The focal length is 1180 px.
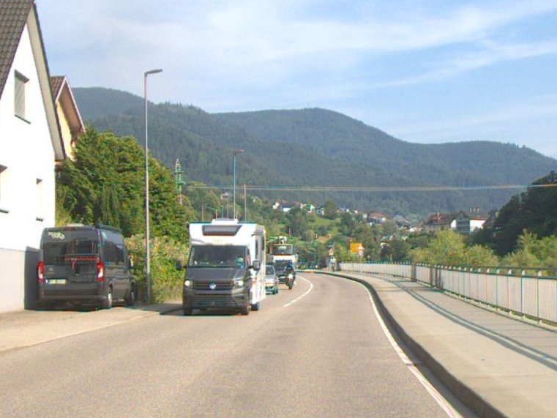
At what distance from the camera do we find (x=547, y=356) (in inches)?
677

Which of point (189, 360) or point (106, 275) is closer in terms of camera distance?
point (189, 360)

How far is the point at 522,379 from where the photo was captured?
14.1m

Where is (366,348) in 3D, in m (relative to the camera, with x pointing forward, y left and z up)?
(22.34, -1.67, -2.53)

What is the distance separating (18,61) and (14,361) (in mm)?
19015

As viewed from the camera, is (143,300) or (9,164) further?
(143,300)

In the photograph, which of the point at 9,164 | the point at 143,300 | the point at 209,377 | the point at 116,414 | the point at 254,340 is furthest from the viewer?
the point at 143,300

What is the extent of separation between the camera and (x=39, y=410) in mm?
12491

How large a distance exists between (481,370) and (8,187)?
22.3 metres

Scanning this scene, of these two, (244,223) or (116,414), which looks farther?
(244,223)

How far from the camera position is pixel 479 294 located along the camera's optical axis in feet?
124

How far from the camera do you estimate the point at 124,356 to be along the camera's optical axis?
64.8ft

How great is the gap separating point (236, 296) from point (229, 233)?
2850mm

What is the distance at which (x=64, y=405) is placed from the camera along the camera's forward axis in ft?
42.8

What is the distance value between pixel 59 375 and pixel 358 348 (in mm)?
7326

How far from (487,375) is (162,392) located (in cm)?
410

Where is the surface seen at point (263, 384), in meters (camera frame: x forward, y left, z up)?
(15.36, 0.19, -2.19)

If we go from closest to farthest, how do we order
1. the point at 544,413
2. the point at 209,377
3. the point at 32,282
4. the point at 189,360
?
the point at 544,413, the point at 209,377, the point at 189,360, the point at 32,282

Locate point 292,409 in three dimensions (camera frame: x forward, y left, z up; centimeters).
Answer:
(1274, -15, -207)

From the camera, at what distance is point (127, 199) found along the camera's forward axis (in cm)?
6787

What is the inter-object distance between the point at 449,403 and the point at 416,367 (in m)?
5.04

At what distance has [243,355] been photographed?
66.0 ft

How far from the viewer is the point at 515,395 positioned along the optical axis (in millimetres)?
12369
